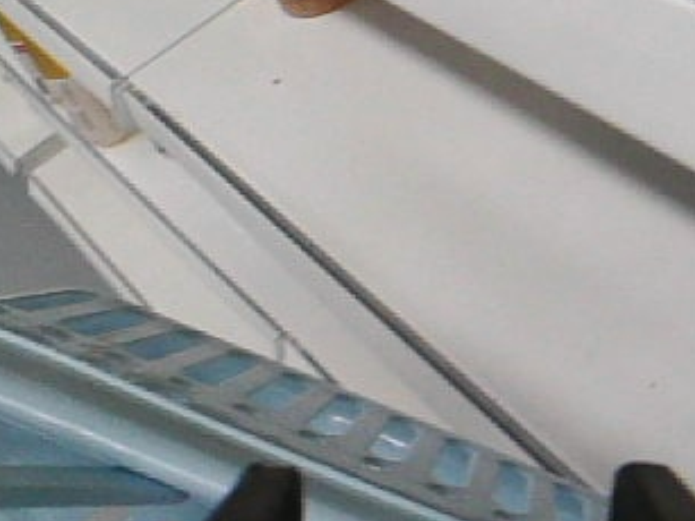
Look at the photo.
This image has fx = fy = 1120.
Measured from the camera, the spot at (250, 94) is 68 cm away.
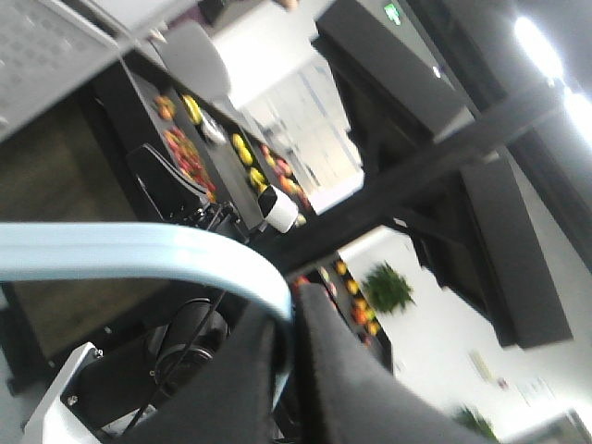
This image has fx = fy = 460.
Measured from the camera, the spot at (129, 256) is 9 cm away.
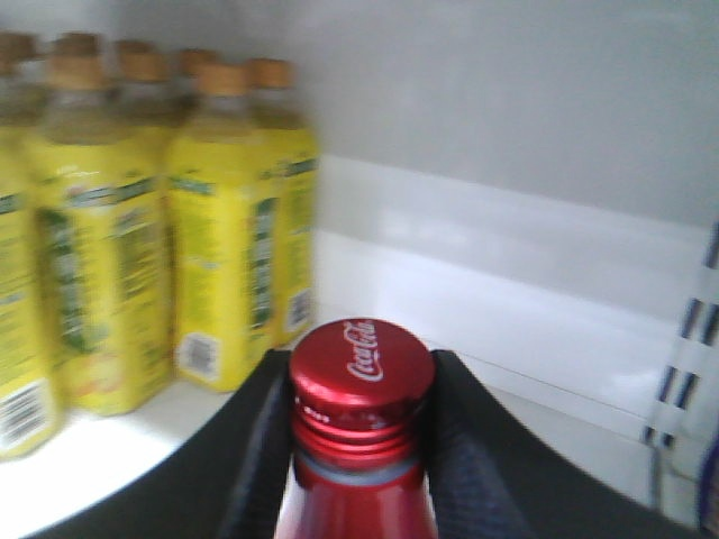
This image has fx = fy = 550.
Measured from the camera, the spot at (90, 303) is 32 cm away.
